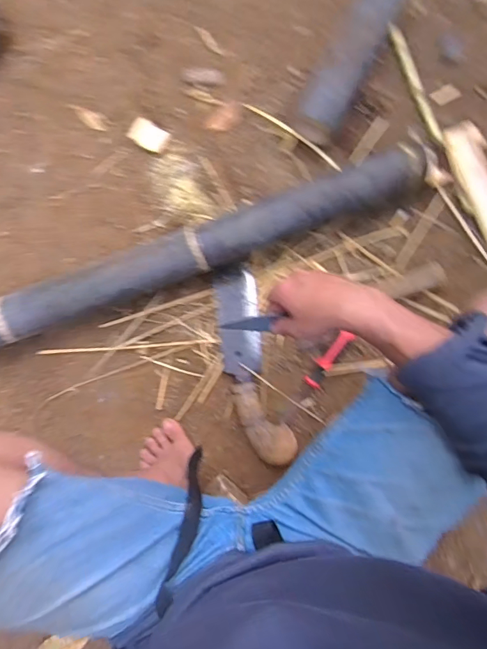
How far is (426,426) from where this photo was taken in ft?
1.443

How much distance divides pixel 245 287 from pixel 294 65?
0.428 metres

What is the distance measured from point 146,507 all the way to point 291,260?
0.505m

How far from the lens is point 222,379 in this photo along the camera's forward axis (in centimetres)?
76.7

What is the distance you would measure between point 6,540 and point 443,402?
401 millimetres

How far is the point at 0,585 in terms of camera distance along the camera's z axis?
34.5 centimetres

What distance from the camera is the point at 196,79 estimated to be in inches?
33.01

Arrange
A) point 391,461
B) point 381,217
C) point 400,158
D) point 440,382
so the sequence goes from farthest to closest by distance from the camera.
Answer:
point 381,217 → point 400,158 → point 391,461 → point 440,382

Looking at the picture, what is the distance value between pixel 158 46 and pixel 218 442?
2.488 feet

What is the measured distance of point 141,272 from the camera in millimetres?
724

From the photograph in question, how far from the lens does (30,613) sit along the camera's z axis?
0.365 m

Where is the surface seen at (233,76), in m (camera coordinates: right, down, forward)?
(-0.021, -0.478, 0.852)

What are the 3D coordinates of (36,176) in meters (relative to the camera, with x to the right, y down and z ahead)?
(-0.390, -0.275, 0.794)

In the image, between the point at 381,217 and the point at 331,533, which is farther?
the point at 381,217

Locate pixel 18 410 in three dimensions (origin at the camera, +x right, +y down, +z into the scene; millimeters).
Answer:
(-413, 158, 746)

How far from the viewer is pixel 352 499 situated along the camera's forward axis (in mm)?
472

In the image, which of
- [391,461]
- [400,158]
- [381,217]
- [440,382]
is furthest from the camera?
[381,217]

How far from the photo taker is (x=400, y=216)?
0.803m

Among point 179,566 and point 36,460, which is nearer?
point 36,460

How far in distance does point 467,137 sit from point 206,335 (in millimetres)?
570

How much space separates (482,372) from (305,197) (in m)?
0.454

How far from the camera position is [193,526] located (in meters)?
0.501

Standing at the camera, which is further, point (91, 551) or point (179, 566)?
point (179, 566)
